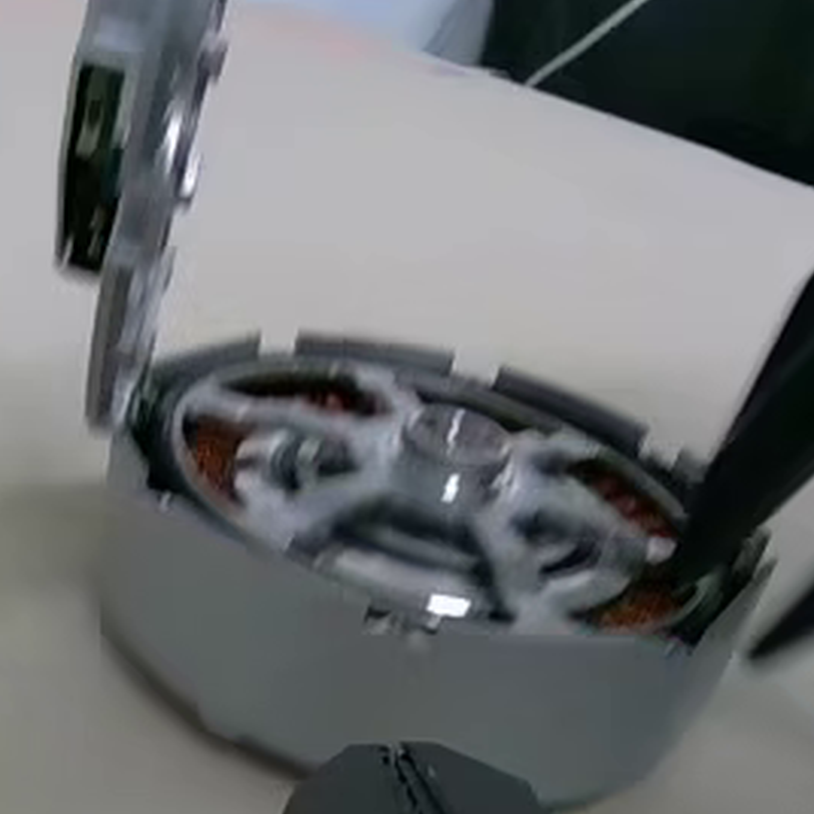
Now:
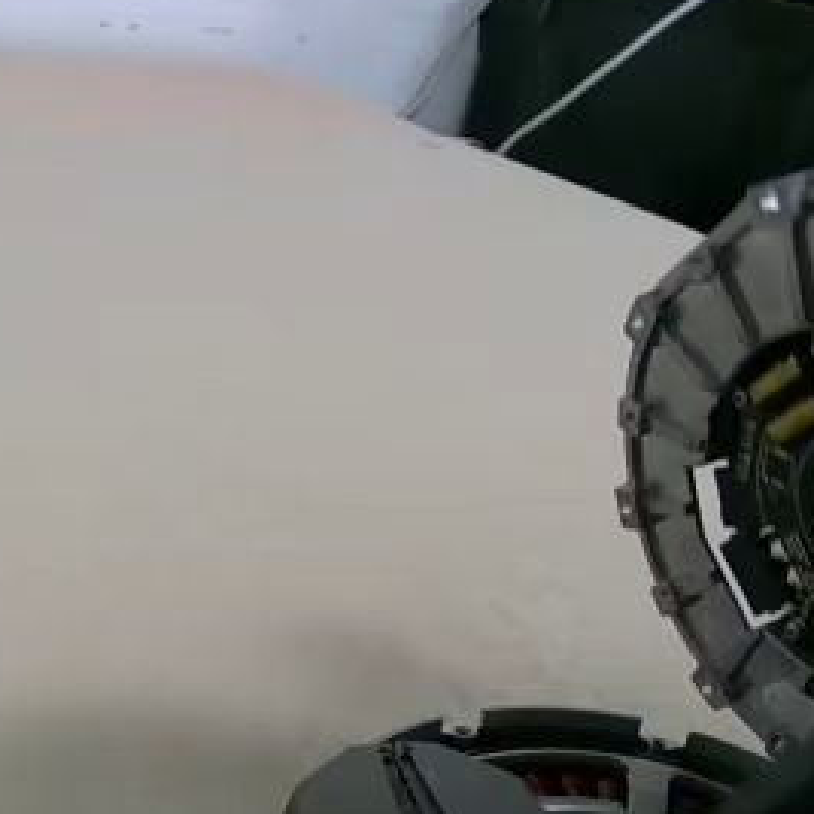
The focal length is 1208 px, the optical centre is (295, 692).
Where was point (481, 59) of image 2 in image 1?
[496, 5]
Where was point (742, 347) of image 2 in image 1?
moved
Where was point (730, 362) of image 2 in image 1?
moved
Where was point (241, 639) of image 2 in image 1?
hidden
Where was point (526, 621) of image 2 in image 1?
hidden
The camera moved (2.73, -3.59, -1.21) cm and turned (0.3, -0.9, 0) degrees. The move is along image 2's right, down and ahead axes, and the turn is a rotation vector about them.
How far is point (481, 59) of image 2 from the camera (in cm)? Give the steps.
Match in image 1: (496, 5)
Lens distortion: too large to triangulate
Estimated depth ≈ 98.5 cm
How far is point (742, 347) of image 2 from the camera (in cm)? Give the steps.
Match in image 1: it moved, so can't triangulate
Estimated depth ≈ 15.5 cm
